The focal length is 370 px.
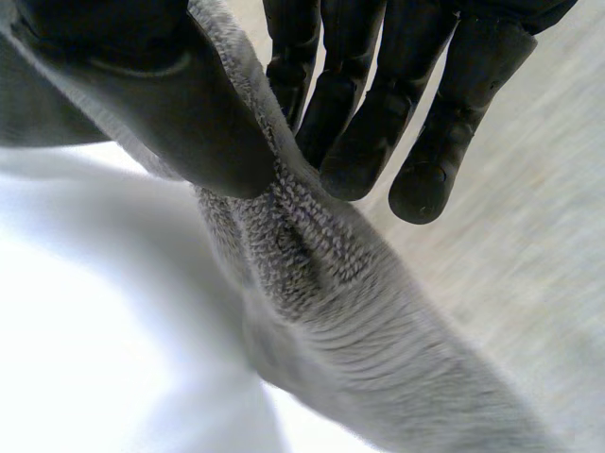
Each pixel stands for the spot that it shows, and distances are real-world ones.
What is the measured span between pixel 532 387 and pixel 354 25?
526 mm

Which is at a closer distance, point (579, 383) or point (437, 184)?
point (437, 184)

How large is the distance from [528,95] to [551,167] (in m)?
0.096

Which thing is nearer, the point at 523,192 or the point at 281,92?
the point at 281,92

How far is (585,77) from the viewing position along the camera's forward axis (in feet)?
1.428

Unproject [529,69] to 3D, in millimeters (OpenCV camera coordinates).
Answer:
(293, -196, 468)

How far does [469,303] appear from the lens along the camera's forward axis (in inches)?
20.23

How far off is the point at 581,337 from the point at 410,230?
243 mm

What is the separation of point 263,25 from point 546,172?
55.5 centimetres

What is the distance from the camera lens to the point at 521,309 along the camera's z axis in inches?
18.82

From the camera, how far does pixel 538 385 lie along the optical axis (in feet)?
1.538

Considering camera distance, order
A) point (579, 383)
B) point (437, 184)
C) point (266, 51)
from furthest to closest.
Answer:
point (266, 51) > point (579, 383) > point (437, 184)

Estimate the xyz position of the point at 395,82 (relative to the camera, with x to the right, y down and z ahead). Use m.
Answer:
(0.030, -0.044, 0.116)

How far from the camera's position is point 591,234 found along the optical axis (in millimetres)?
436

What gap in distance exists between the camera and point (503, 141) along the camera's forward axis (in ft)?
1.594

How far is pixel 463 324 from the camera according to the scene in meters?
0.519

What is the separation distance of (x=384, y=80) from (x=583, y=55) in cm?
47.0

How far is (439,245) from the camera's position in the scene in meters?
0.535

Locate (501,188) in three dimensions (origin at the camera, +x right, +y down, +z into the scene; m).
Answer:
(0.267, -0.046, 0.489)

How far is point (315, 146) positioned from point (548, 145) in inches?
17.58

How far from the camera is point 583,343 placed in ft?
1.450

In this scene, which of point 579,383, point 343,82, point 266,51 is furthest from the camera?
point 266,51

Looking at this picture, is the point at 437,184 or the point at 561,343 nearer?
the point at 437,184
